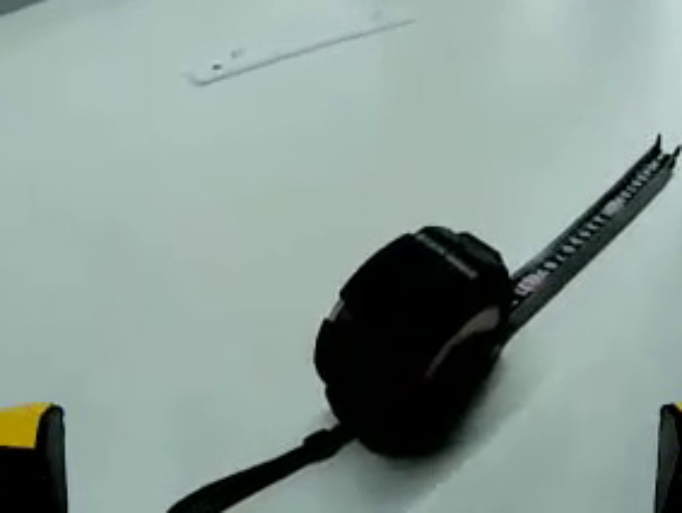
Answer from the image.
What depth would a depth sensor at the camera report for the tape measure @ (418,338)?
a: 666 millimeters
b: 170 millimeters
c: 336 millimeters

b: 170 millimeters

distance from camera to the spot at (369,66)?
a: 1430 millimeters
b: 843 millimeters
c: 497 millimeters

c: 497 millimeters

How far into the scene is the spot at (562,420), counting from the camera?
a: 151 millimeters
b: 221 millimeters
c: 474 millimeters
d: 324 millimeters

b: 221 millimeters

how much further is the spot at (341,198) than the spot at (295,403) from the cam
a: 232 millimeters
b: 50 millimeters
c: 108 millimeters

c: 108 millimeters

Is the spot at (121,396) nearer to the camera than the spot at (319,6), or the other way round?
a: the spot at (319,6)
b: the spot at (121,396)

b: the spot at (121,396)

